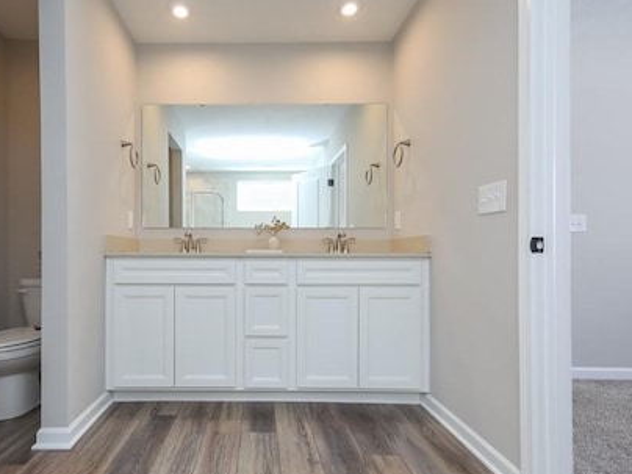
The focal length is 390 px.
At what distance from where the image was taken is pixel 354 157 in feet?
9.59

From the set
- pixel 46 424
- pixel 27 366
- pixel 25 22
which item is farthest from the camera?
pixel 25 22

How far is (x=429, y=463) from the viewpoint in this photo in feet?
5.47

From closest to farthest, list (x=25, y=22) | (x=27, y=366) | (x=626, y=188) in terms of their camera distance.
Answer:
(x=27, y=366) → (x=25, y=22) → (x=626, y=188)

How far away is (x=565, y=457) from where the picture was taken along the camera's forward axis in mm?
1437

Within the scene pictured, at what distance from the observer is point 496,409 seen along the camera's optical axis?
1644 millimetres

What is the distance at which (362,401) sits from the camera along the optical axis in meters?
2.32

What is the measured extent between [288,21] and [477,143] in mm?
1515

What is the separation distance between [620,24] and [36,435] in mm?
4130

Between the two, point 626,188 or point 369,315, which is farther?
point 626,188

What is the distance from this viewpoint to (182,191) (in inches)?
108

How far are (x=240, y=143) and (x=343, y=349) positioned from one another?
5.30 feet

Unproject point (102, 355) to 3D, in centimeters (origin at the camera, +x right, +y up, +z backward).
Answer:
(-119, -66, -200)

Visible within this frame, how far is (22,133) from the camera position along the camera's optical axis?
2557mm

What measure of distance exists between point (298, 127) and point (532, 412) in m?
2.20

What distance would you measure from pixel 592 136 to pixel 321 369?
2.51 m

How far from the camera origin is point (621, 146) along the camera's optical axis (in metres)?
3.13

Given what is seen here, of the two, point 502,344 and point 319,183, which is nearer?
point 502,344

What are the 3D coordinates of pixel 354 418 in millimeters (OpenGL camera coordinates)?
(182, -965, -2094)

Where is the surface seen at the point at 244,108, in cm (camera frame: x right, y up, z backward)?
(-54, 91, -282)

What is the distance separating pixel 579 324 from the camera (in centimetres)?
307

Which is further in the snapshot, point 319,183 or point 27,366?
point 319,183

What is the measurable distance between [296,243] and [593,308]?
83.7 inches
